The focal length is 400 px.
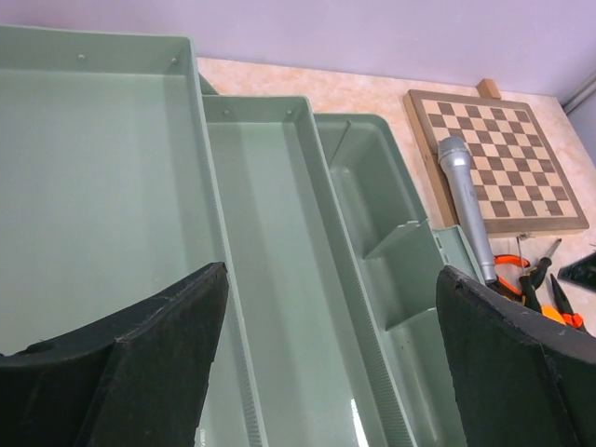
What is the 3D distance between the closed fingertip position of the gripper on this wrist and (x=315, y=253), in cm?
23.6

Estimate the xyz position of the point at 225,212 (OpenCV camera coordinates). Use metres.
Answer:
(-0.067, -0.010, 0.384)

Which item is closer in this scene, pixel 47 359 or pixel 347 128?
pixel 47 359

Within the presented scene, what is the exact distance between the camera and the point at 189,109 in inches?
13.03

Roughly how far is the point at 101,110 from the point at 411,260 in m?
0.364

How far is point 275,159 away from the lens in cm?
42.5

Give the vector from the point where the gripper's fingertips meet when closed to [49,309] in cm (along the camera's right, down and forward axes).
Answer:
(-16.0, 3.2, 10.2)

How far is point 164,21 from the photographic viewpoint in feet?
1.921

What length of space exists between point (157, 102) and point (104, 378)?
1.008 feet

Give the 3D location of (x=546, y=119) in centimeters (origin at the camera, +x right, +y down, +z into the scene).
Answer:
(53.5, -22.4, 82.4)

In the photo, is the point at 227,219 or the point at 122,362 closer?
the point at 122,362

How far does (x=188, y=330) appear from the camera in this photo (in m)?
0.113

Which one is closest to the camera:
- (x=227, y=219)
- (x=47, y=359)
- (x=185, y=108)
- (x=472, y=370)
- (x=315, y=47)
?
(x=47, y=359)

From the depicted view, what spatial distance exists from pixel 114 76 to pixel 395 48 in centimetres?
50.3

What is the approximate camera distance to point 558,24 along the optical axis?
0.689 metres

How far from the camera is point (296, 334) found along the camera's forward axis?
1.134ft

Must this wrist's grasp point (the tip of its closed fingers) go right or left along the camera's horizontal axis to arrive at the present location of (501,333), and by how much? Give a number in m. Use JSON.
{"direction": "right", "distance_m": 0.035}

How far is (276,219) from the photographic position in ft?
1.287

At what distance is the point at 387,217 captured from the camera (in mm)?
526

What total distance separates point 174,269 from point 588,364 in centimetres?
25.2

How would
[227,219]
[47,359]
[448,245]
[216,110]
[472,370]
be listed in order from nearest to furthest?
[47,359]
[472,370]
[227,219]
[216,110]
[448,245]

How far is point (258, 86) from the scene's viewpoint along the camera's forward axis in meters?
0.648

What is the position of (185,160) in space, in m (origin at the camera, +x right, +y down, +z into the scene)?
(-0.085, -0.048, 0.315)

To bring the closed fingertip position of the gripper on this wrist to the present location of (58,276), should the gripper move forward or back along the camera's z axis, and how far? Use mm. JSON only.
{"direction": "forward", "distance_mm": 113}

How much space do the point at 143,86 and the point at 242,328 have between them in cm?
22.9

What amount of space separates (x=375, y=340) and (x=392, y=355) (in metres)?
0.173

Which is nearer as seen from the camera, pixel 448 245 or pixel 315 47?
pixel 448 245
